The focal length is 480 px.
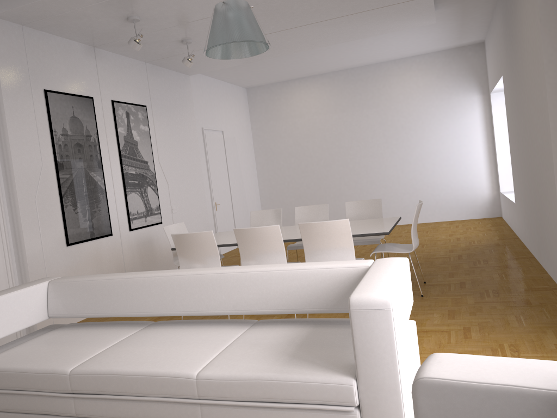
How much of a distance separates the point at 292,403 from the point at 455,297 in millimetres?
3059

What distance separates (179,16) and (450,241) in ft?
17.2

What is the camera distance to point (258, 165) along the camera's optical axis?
1142 cm

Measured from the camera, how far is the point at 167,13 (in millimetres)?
5372

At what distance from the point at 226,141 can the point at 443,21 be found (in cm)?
469

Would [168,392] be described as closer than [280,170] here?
Yes

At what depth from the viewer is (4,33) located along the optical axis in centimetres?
498

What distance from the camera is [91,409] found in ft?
8.09

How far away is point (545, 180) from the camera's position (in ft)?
15.4

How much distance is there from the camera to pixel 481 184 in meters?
9.82

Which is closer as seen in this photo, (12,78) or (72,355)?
(72,355)

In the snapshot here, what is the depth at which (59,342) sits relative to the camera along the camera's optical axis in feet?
9.81

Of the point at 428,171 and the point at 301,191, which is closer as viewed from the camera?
the point at 428,171

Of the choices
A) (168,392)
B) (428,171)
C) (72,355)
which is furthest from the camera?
(428,171)

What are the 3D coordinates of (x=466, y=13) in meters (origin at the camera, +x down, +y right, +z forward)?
(-2.86, 2.91, 7.46)

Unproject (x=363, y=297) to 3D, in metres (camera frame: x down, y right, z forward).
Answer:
(0.40, 0.34, 1.97)

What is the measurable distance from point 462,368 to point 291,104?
33.2 ft

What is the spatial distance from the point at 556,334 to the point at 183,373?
2.73m

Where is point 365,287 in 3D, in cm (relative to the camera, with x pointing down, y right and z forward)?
(38, 38, 210)

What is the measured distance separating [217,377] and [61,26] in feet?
15.4

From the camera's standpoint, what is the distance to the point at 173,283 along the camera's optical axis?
2.99 meters

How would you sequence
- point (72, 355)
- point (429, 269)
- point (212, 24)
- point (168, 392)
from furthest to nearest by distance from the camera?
point (429, 269)
point (212, 24)
point (72, 355)
point (168, 392)

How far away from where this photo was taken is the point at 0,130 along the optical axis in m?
4.93
